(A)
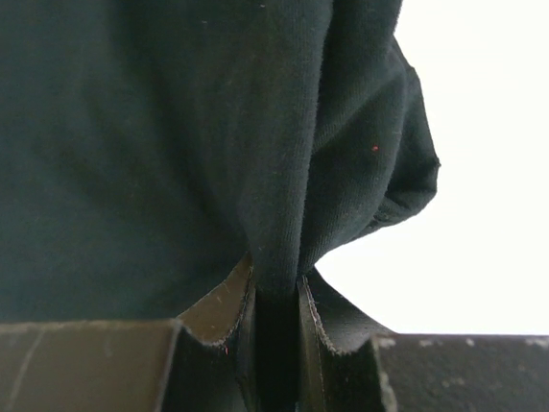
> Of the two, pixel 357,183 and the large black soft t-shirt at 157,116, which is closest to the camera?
pixel 357,183
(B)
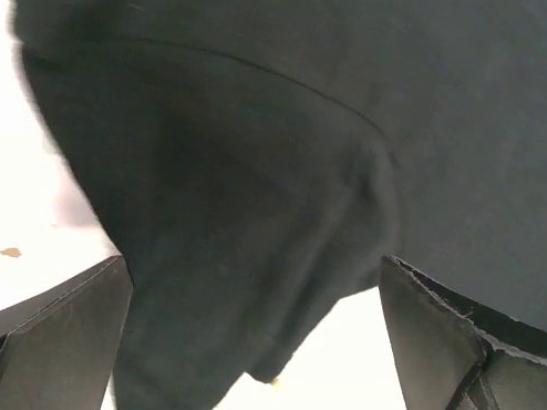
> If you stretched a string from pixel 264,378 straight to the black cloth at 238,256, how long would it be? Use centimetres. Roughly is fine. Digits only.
8
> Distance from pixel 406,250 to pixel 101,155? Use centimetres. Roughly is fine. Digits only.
16
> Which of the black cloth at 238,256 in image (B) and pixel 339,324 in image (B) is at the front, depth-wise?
black cloth at 238,256 in image (B)
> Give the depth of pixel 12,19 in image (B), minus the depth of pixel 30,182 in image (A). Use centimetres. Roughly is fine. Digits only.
-5
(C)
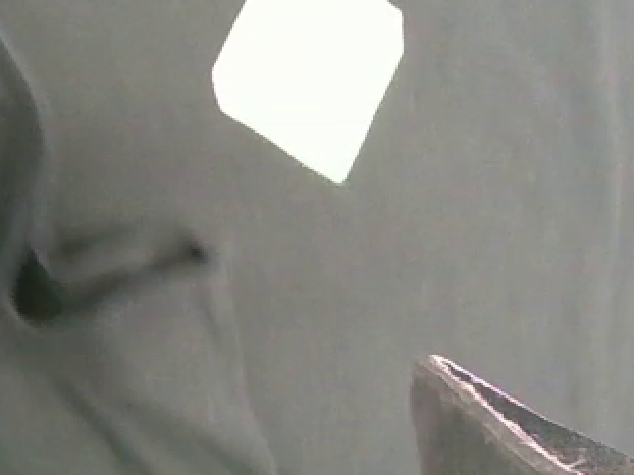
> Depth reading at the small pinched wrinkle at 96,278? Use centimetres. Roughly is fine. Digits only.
21
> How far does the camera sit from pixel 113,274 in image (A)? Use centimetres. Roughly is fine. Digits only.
17
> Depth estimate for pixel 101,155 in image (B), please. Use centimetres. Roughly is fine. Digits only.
15
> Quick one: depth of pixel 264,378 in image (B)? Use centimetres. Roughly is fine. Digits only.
24
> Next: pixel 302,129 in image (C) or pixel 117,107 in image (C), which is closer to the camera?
pixel 117,107 in image (C)
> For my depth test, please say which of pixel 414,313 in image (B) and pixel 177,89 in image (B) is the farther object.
pixel 177,89 in image (B)
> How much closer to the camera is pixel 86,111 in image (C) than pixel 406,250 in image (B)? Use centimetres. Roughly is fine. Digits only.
3
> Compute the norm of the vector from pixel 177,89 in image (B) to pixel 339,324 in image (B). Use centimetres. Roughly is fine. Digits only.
16
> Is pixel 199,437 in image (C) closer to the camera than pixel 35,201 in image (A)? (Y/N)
N
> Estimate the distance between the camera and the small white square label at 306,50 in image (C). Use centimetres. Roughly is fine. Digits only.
24
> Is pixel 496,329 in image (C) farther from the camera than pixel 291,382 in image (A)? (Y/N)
Y
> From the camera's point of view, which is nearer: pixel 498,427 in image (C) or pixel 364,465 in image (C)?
pixel 498,427 in image (C)
